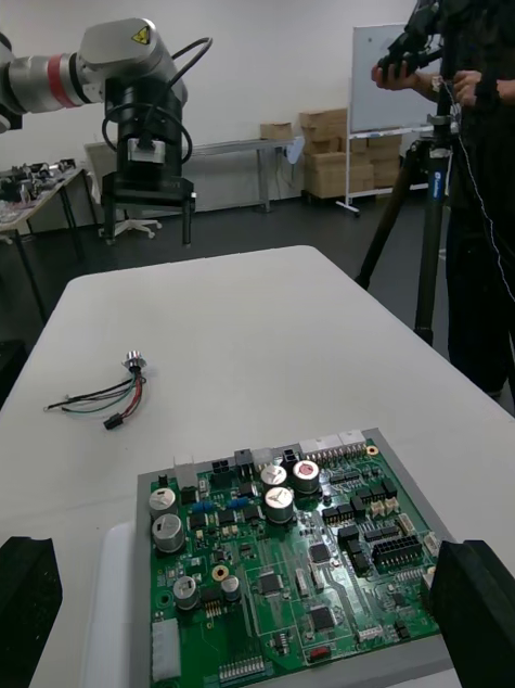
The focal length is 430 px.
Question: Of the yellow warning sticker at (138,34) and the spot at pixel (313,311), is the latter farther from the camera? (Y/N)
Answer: Y

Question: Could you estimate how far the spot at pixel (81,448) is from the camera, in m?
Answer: 0.560

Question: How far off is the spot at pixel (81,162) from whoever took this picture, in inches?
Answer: 179.7

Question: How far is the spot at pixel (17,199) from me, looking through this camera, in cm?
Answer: 267.8

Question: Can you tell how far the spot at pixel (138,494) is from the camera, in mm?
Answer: 300

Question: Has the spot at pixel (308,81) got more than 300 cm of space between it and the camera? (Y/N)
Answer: Y

